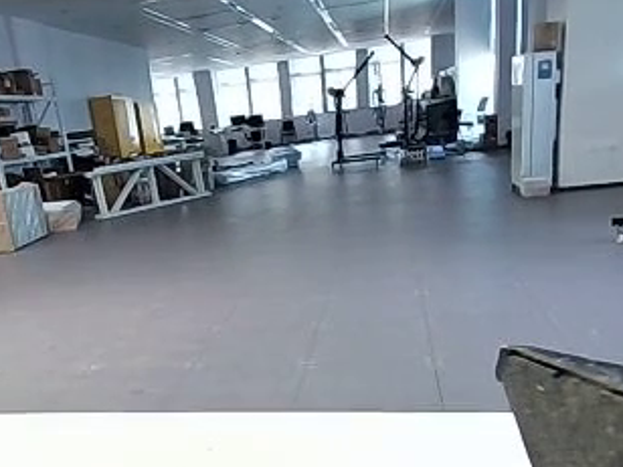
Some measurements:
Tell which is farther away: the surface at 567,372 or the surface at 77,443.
surface at 77,443
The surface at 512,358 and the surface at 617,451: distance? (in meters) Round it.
0.03
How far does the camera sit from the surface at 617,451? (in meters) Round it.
0.07
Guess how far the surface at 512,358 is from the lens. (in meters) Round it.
0.10
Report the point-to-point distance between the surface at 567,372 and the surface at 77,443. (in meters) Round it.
0.44
